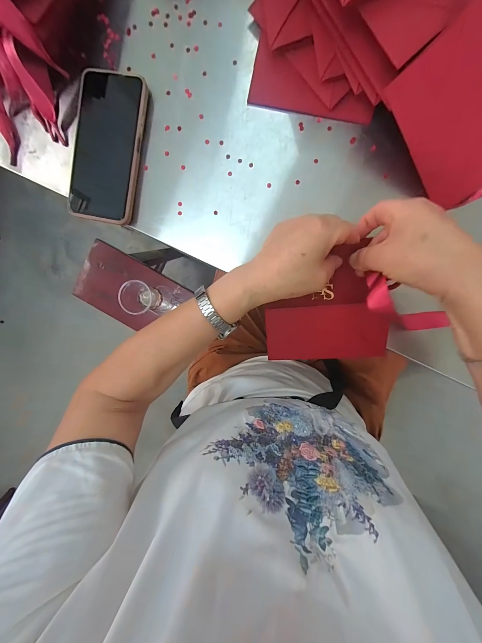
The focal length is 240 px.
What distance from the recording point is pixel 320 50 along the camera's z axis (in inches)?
9.75

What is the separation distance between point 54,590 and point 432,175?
0.44 metres

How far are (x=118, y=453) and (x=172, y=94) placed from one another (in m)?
0.39

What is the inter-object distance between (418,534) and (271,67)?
1.496 feet

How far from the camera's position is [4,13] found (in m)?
0.23

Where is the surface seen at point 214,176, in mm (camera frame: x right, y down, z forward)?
(-32, -174, 292)

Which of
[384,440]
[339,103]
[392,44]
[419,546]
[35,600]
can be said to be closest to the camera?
[35,600]

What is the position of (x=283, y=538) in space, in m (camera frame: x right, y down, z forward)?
(0.030, 0.156, 0.175)

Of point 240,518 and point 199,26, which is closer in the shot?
point 240,518

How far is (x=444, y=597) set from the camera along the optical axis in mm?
150

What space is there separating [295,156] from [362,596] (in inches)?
15.19

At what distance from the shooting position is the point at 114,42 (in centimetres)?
28.8

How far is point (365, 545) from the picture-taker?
0.17 metres

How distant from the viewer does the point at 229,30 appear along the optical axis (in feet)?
0.91

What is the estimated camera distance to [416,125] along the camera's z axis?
236mm

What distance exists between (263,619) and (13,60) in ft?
1.72

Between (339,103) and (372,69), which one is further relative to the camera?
(339,103)

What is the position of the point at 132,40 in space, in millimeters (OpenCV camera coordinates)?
(-128, -330, 285)

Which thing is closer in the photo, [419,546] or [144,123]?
[419,546]

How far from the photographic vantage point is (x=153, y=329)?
0.25 m

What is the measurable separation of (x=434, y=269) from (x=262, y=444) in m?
0.22

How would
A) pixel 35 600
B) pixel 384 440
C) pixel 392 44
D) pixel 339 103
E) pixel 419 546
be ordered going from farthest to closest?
pixel 384 440, pixel 339 103, pixel 392 44, pixel 419 546, pixel 35 600

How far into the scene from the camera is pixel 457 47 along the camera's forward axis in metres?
0.21
